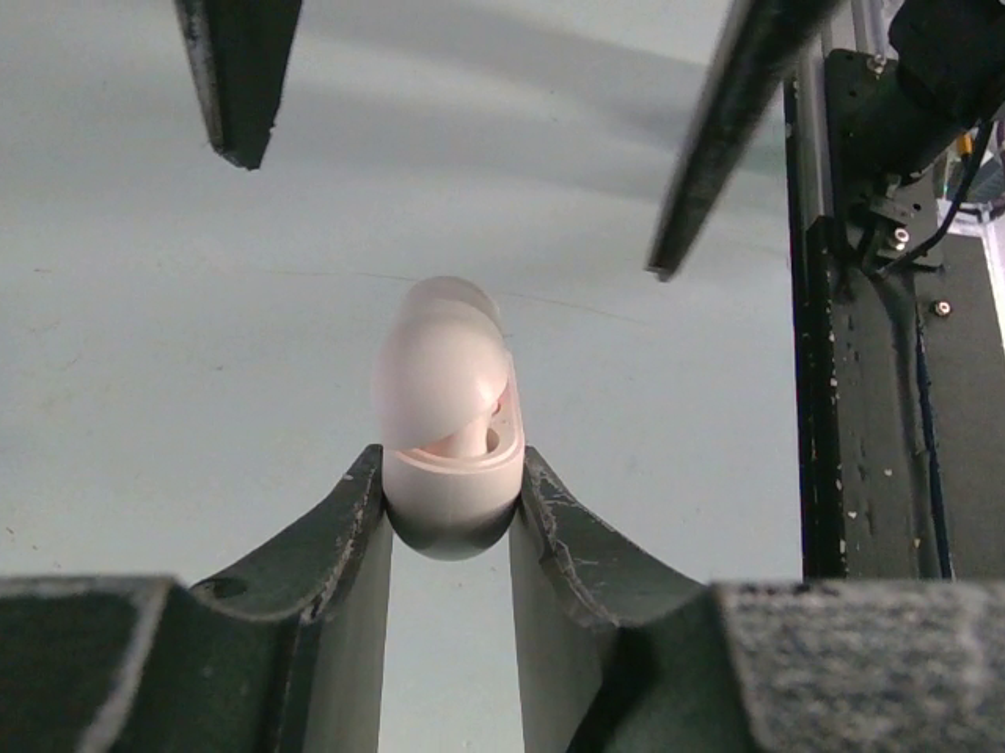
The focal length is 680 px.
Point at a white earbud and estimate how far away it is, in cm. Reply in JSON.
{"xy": [443, 377], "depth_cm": 11.1}
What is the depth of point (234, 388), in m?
0.384
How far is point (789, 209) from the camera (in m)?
0.480
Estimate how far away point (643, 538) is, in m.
0.371
